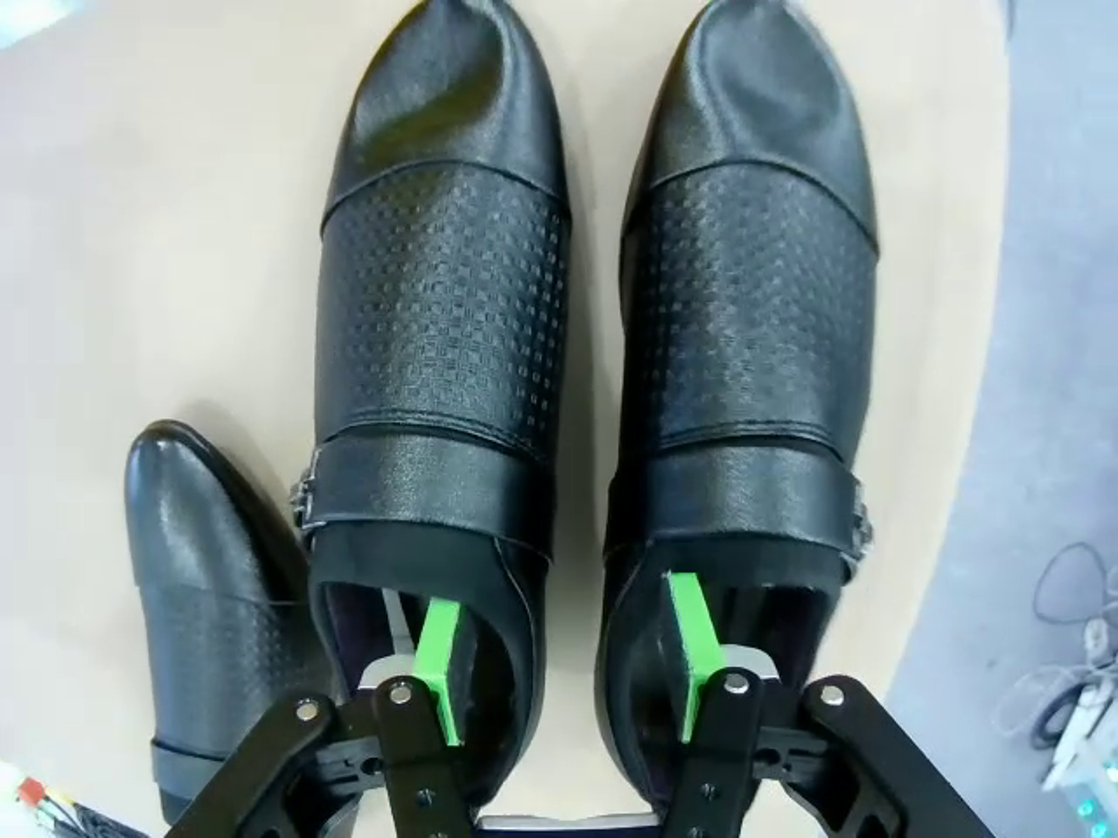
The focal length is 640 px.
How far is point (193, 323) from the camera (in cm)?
23.3
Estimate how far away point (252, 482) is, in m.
0.26
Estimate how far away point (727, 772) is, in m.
0.08
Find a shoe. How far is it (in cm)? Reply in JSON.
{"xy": [752, 231], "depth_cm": 16.3}
